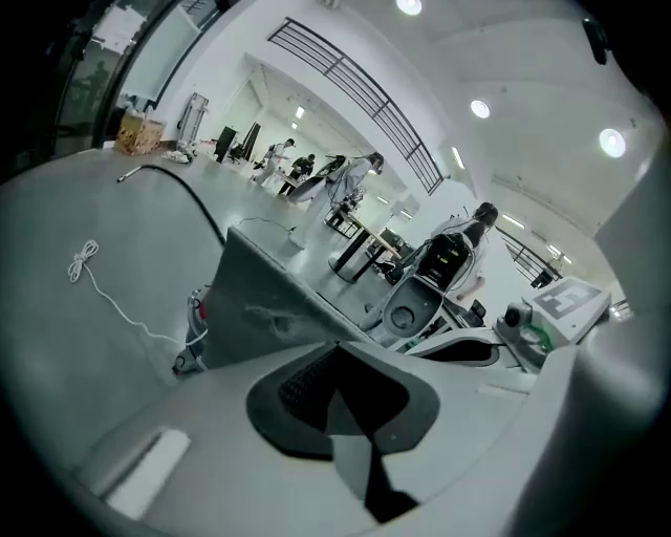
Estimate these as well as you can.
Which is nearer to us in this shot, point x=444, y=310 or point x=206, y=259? point x=206, y=259
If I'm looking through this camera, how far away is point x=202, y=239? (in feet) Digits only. 3
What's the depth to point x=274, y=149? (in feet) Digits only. 11
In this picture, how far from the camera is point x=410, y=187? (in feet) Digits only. 14
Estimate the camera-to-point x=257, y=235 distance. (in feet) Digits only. 5
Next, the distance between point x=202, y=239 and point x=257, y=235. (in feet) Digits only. 2
